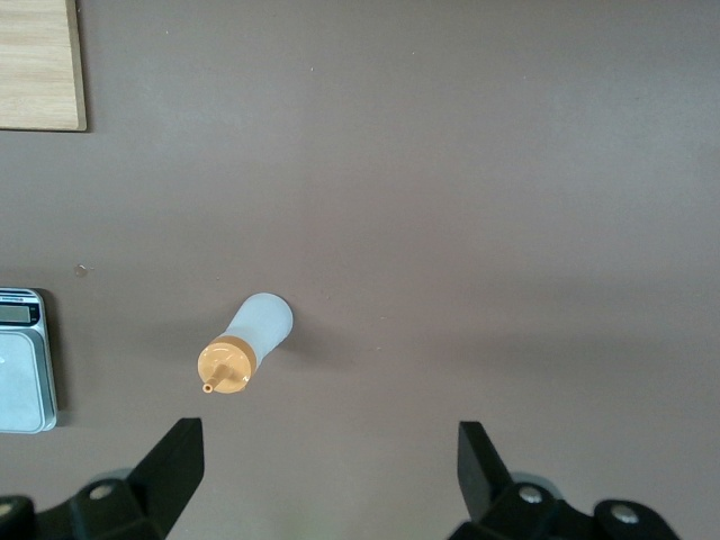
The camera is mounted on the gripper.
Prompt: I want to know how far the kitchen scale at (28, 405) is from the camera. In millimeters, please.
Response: 578 millimeters

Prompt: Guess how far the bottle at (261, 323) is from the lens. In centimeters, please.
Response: 48.3 centimeters

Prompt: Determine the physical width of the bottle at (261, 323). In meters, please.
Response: 0.046 meters

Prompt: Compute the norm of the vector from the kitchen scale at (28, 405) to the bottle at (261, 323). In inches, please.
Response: 14.5 inches

